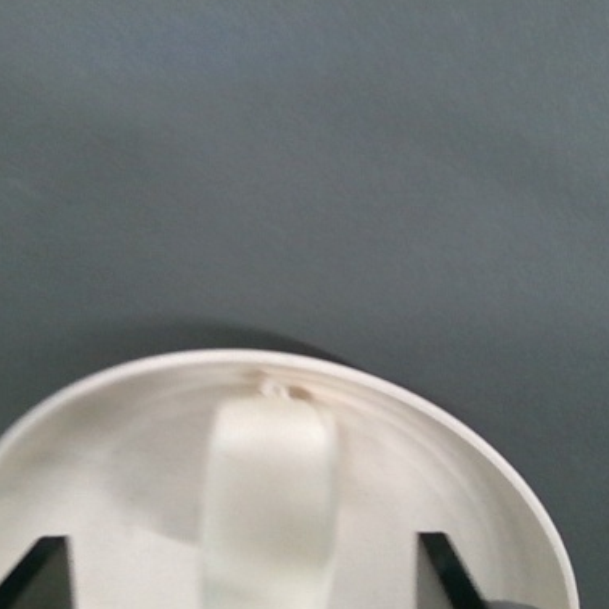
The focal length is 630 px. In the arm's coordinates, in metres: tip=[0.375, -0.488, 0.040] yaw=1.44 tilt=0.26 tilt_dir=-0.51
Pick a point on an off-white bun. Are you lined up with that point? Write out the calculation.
Off-white bun: at (269, 514)
Going straight down, the gripper lands at: (255, 535)
Offset right in the picture ~ 0.004 m
Offset up in the picture ~ 0.006 m
Picture right, in the arm's axes = (cos(yaw), sin(yaw)) = (cos(1.44), sin(1.44)) = (0.130, 0.991)
Picture up, in the arm's axes = (-sin(yaw), cos(yaw)) = (-0.991, 0.130)
Move = offset right * picture right + offset up * picture up = 0.004 * (0.130, 0.991) + 0.006 * (-0.991, 0.130) = (-0.005, 0.005) m
New position = tip + move = (0.375, -0.488) + (-0.005, 0.005) = (0.370, -0.483) m
Length of the move = sqrt((-0.005)**2 + 0.005**2) = 0.007 m
Lined up (within 0.02 m)? 0.007 < 0.02, so yes
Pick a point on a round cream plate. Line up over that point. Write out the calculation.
Round cream plate: at (87, 450)
Going straight down, the gripper lands at: (255, 535)
Offset right in the picture ~ -0.057 m
Offset up in the picture ~ 0.015 m
Picture right, in the arm's axes = (cos(yaw), sin(yaw)) = (cos(1.44), sin(1.44)) = (0.130, 0.991)
Picture up, in the arm's axes = (-sin(yaw), cos(yaw)) = (-0.991, 0.130)
Move = offset right * picture right + offset up * picture up = -0.057 * (0.130, 0.991) + 0.015 * (-0.991, 0.130) = (-0.022, -0.055) m
New position = tip + move = (0.375, -0.488) + (-0.022, -0.055) = (0.353, -0.543) m
Length of the move = sqrt((-0.022)**2 + (-0.055)**2) = 0.059 m
Lined up before moving (within 0.02 m)? 0.059 >= 0.02, so no
